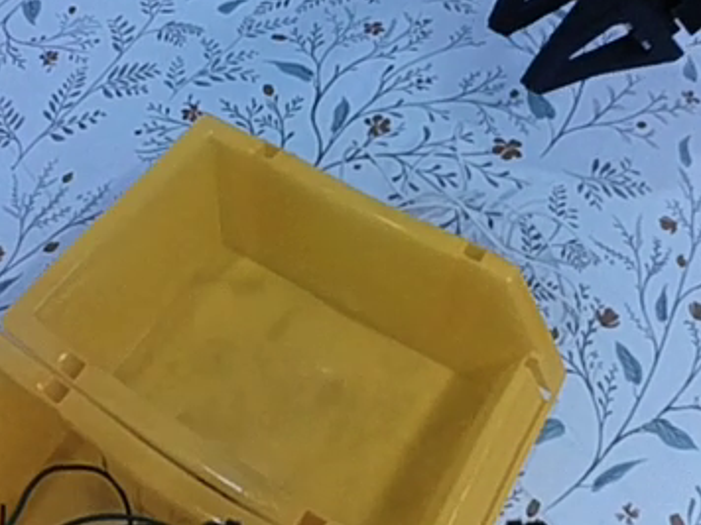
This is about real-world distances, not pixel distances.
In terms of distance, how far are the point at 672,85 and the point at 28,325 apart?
42.6 cm

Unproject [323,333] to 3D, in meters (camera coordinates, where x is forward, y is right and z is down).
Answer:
(0.300, -0.012, 0.032)

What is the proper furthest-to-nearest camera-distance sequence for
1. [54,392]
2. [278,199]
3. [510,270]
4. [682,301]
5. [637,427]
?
[682,301]
[637,427]
[278,199]
[510,270]
[54,392]

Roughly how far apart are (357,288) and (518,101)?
188 mm

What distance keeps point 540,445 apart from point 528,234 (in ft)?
0.375

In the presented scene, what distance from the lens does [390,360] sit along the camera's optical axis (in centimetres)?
29.5

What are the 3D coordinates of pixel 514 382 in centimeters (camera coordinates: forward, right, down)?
(25.0, 6.3, 4.7)

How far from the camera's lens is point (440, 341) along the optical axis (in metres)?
0.282

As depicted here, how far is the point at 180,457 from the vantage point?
189 mm

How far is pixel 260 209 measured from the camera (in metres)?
0.278

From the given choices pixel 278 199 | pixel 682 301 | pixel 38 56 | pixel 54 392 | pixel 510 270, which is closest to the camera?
pixel 54 392

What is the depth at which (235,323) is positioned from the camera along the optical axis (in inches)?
11.75

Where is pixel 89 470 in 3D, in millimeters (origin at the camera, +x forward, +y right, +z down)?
(253, -107, 86)

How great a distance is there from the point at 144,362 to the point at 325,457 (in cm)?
8.8

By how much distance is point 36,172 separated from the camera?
0.337 metres

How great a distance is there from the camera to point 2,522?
0.235 metres

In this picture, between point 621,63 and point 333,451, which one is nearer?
point 333,451

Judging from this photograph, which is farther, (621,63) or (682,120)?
(682,120)

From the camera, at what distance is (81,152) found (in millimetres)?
347

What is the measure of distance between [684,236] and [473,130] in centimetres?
13.8

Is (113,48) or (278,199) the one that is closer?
(278,199)

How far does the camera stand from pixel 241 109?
37.4cm

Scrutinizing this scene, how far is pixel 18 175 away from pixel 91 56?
101mm
